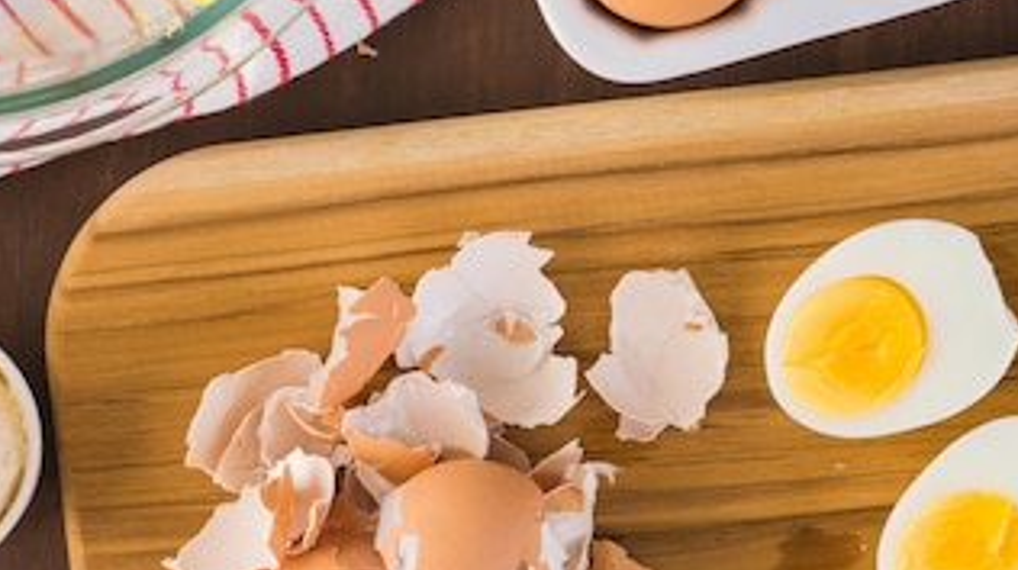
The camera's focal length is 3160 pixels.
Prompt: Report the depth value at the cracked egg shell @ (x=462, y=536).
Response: 66.4 cm

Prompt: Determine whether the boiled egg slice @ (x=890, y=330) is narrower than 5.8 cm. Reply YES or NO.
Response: YES

